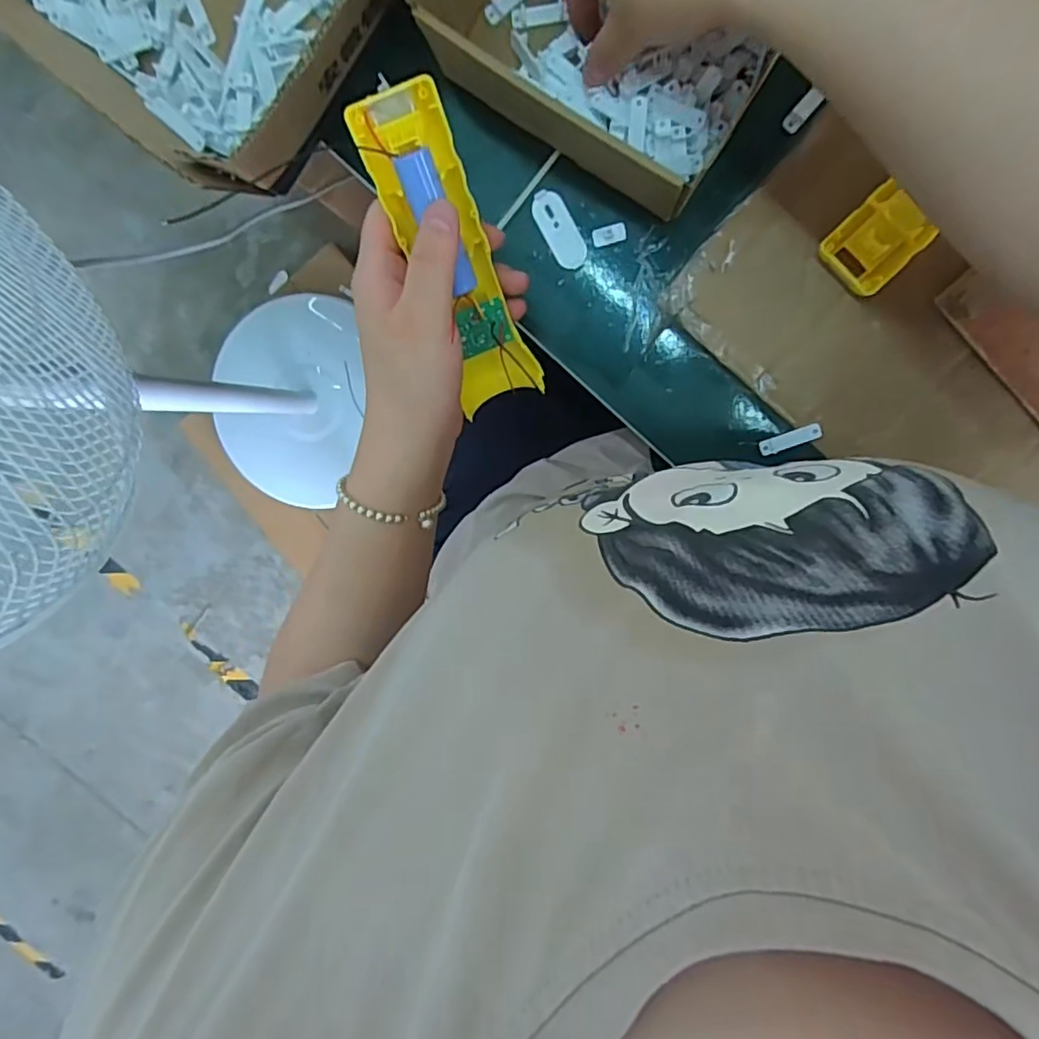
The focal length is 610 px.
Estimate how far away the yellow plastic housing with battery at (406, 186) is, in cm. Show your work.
Endpoints: (384, 87), (504, 394)
Actual size ≈ 16.7 cm
Size in pixels = √((504 - 384)² + (394 - 87)²) = 330 px
Depth = focal length × actual size / size in pixels = 610 × 16.7 / 330 = 30.9 cm
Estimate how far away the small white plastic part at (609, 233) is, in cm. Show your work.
Endpoints: (592, 240), (626, 231)
Actual size ≈ 2.2 cm
Size in pixels = √((626 - 592)² + (240 - 231)²) = 35 px
Depth = focal length × actual size / size in pixels = 610 × 2.2 / 35 = 38.3 cm
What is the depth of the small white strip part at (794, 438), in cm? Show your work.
Endpoints: (758, 450), (822, 429)
Actual size ≈ 4.3 cm
Size in pixels = √((822 - 758)² + (450 - 429)²) = 67 px
Depth = focal length × actual size / size in pixels = 610 × 4.3 / 67 = 39.1 cm
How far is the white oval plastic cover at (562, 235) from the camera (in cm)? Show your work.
Endpoints: (538, 191), (580, 268)
Actual size ≈ 5.4 cm
Size in pixels = √((580 - 538)² + (268 - 191)²) = 88 px
Depth = focal length × actual size / size in pixels = 610 × 5.4 / 88 = 37.4 cm
